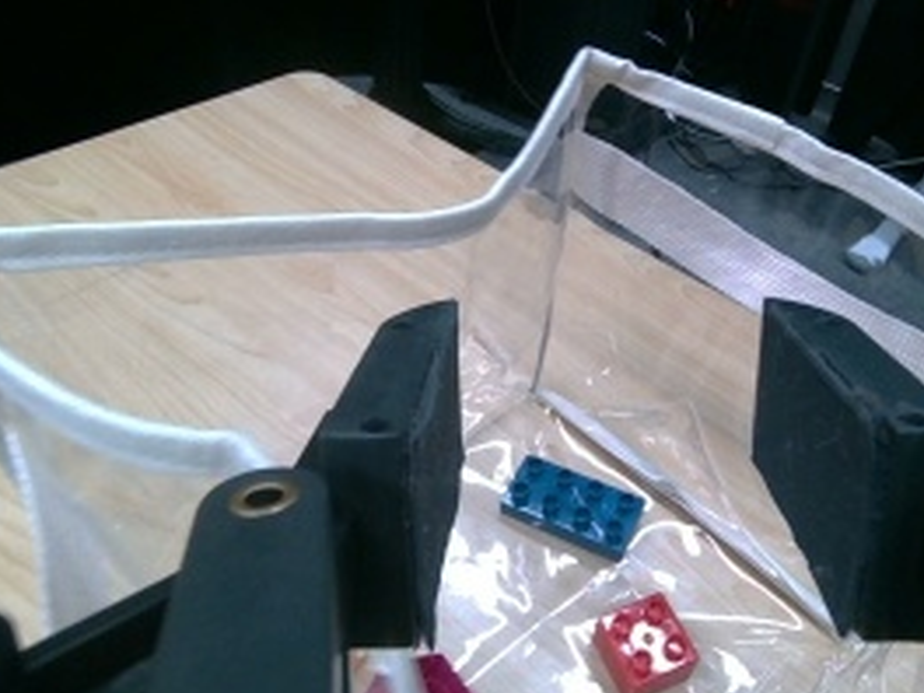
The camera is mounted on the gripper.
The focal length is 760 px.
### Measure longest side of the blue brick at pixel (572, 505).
~6.4 cm

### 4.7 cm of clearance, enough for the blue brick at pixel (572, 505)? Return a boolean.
true

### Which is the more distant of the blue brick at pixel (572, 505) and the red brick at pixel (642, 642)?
the blue brick

